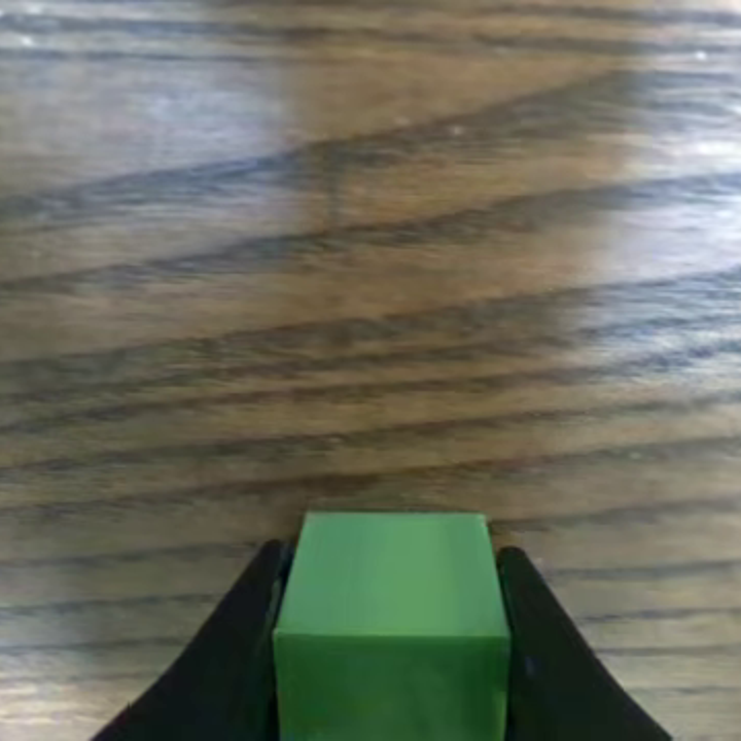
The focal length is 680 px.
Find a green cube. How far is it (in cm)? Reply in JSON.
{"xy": [390, 634], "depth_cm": 7.3}
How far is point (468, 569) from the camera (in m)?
0.084
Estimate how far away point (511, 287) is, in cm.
8.8
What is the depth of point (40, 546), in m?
0.100
